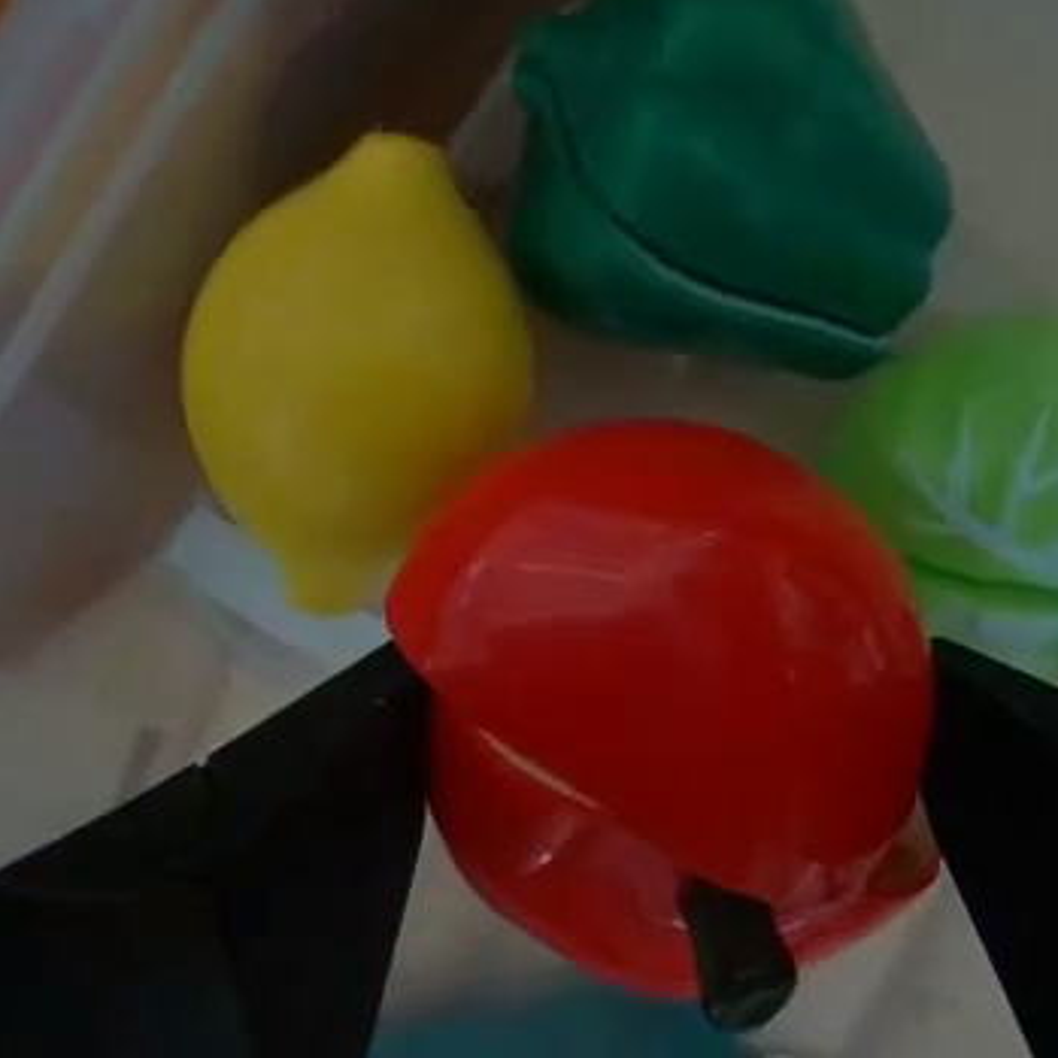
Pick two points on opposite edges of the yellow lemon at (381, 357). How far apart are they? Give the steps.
Actual span: about 4.2 cm
Edges: (210, 478), (503, 273)
Apparent span = sqrt((503 - 210)^2 + (478 - 273)^2) = 358 px
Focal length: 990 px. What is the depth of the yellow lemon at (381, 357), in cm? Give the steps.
Depth = focal length * actual span / apparent span = 990 * 4.2 / 358 = 11.6 cm
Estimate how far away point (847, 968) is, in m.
0.183
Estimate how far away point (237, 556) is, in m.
0.155
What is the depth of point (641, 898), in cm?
8.6
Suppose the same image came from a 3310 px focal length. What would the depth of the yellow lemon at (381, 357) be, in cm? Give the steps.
Depth = focal length * actual span / apparent span = 3310 * 4.2 / 358 = 38.8 cm
